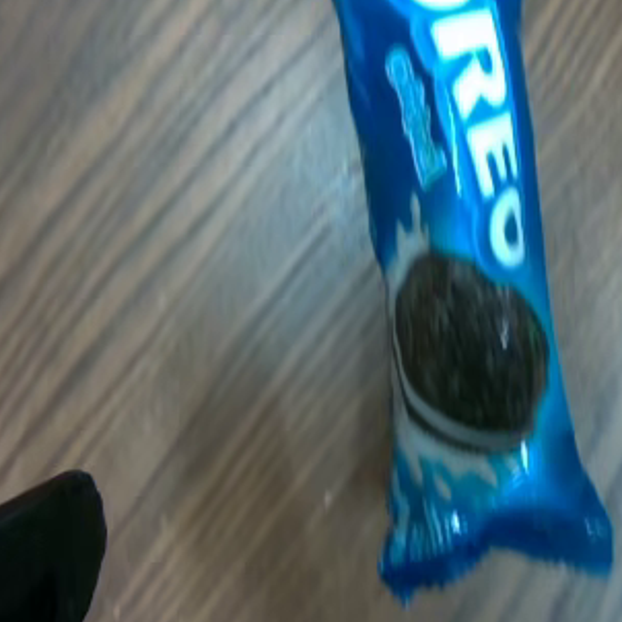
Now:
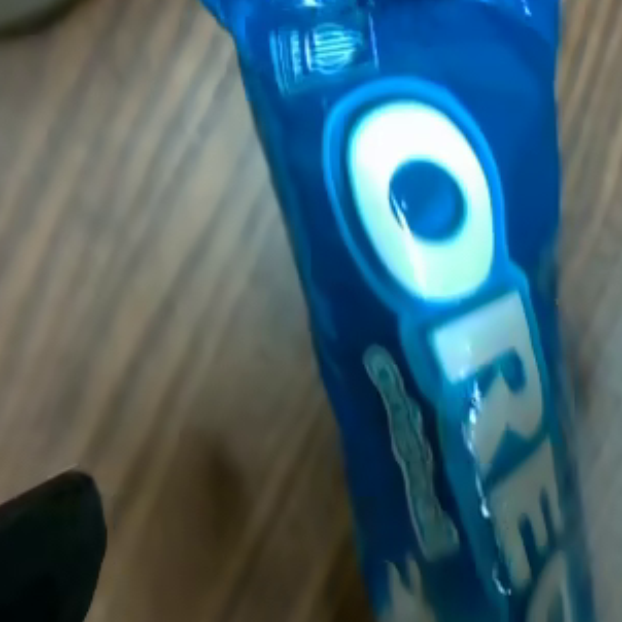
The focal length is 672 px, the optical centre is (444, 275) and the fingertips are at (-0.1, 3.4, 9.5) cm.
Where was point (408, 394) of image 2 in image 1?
[415, 73]
